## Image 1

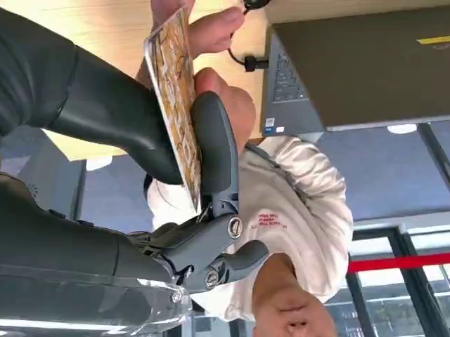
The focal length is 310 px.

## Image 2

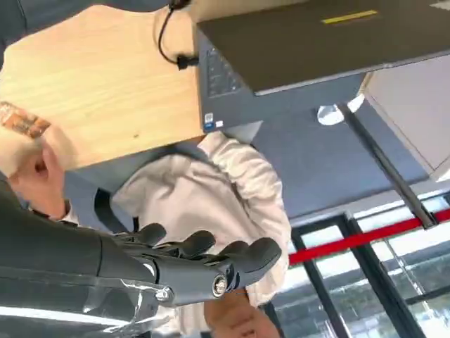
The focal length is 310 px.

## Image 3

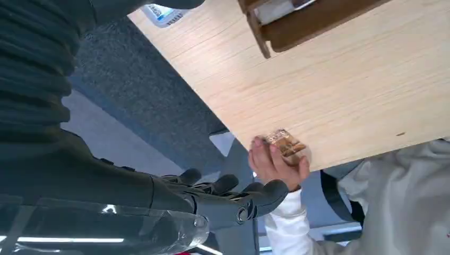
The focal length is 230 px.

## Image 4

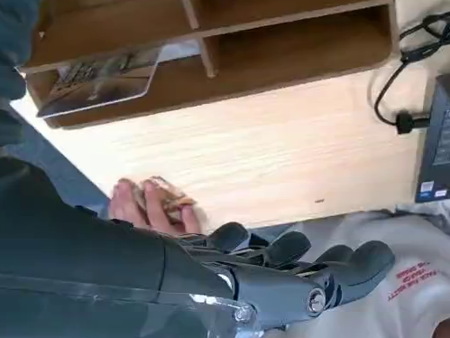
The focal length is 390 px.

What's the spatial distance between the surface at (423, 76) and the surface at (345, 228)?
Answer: About 0.45 m.
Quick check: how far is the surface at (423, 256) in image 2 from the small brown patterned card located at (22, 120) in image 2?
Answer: About 4.19 m.
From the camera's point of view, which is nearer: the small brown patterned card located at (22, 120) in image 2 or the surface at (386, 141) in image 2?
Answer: The small brown patterned card located at (22, 120) in image 2.
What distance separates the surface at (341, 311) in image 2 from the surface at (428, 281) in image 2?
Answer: About 1.02 m.
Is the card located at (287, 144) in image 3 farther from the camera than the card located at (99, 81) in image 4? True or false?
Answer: True.
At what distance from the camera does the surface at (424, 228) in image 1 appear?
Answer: About 3.44 m.
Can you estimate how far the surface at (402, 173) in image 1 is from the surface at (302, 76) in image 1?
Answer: About 2.57 m.
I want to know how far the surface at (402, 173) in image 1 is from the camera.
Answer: About 2.50 m.
